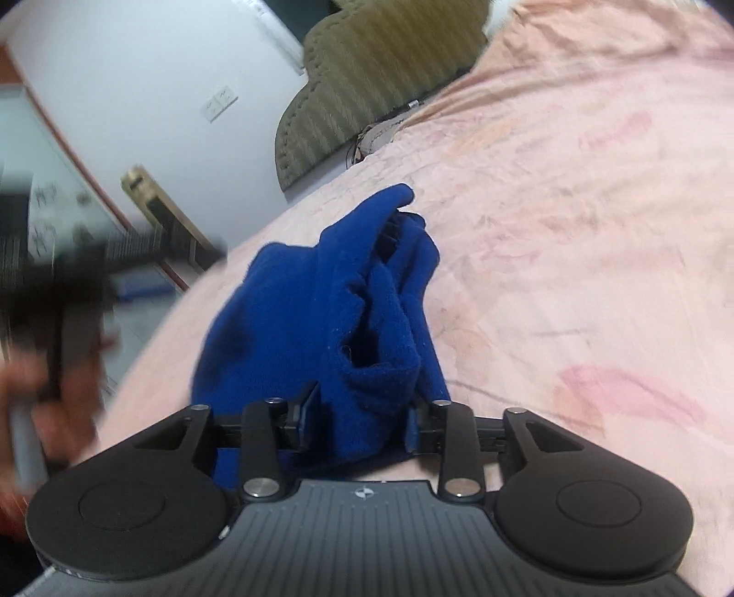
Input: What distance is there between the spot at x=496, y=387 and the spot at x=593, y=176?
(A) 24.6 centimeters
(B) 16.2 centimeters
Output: (B)
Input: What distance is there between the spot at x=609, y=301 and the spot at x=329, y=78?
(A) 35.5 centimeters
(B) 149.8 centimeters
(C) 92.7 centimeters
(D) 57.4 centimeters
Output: (B)
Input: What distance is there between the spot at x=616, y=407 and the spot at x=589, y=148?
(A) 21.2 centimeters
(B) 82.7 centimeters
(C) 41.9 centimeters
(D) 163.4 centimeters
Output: (A)
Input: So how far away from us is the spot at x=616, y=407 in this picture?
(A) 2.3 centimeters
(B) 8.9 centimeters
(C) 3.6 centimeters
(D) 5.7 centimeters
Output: (B)
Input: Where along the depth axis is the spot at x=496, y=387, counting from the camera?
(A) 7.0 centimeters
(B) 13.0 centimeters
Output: (B)
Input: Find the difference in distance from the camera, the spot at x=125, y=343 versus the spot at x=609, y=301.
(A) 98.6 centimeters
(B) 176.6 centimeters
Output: (A)
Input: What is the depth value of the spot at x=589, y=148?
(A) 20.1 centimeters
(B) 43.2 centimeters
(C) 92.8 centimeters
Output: (A)
